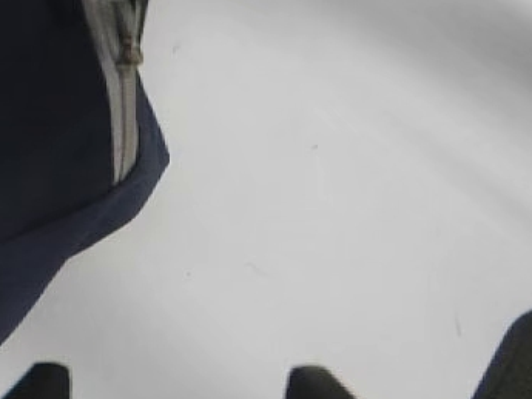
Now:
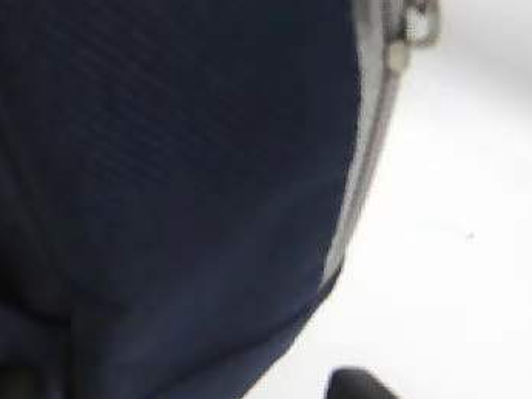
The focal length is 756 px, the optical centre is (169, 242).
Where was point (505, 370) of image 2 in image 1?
[314, 255]
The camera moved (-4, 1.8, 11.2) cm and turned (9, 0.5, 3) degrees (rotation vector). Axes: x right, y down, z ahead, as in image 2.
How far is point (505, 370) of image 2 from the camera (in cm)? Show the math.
In image 1: (314, 255)
Lens distortion: small
With the camera's turn undone = (314, 255) rotated by (-9, -0.5, -3) degrees = (313, 367)
Parallax in x = 313 - 505 = -192 px
Pixels from centre = 313 - 169 = 144 px
Depth = (focal length * move right - pixels from centre * move ahead) / parallax = (756 * (-4) - 144 * 11.2) / (-192) = (-3024 - 1612.8) / (-192) = -4636.8 / (-192) = 24.2 cm
